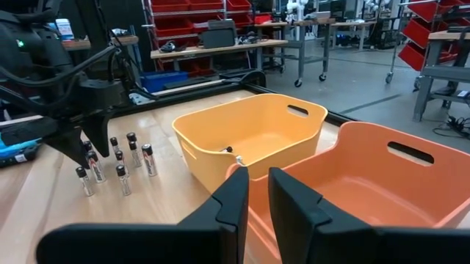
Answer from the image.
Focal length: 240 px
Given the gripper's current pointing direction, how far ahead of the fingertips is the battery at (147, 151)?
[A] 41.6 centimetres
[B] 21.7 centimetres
[B]
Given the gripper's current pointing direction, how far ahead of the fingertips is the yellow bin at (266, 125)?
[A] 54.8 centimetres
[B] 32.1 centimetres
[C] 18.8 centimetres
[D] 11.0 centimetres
[B]
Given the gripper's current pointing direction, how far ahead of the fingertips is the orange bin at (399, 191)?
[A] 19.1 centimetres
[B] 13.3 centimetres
[B]
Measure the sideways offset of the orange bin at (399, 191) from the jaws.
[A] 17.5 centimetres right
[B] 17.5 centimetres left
[A]
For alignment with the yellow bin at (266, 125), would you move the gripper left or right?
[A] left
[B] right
[B]
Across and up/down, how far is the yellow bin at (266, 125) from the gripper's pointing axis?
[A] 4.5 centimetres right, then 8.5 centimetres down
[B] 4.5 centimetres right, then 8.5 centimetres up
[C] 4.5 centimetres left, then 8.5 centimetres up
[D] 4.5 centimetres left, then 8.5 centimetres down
[A]
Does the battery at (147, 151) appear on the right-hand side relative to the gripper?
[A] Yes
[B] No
[B]
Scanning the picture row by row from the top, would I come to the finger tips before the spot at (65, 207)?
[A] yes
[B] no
[A]
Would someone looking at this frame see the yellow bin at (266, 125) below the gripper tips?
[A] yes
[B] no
[B]
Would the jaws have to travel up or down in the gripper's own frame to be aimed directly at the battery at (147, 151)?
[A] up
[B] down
[B]
